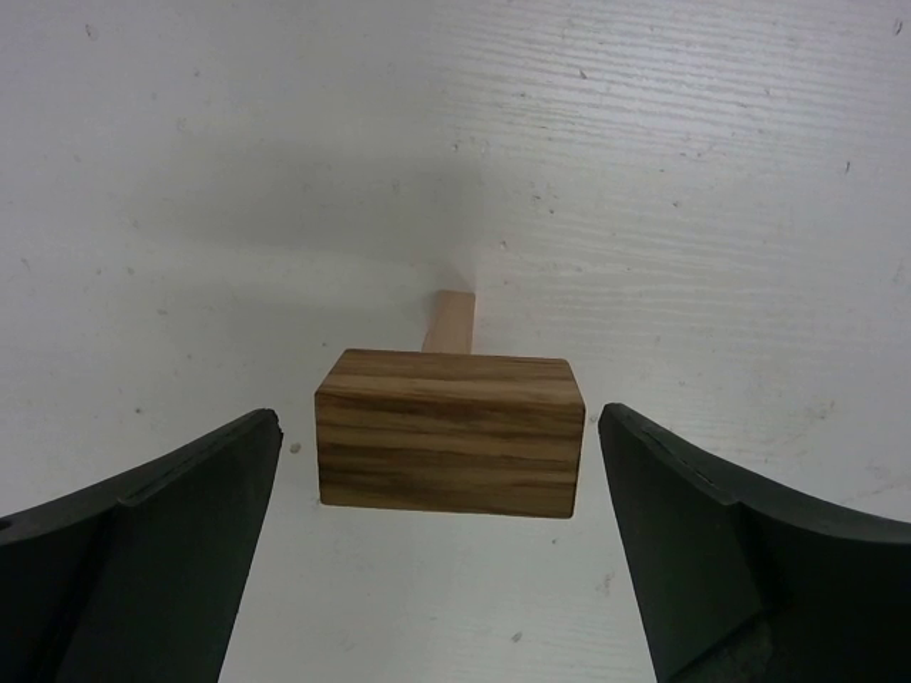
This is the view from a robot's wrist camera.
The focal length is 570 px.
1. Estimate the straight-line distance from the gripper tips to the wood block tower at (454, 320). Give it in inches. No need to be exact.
2 inches.
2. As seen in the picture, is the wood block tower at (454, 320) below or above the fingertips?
The wood block tower at (454, 320) appears above the fingertips in the picture.
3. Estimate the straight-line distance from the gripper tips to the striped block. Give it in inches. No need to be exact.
1 inch.
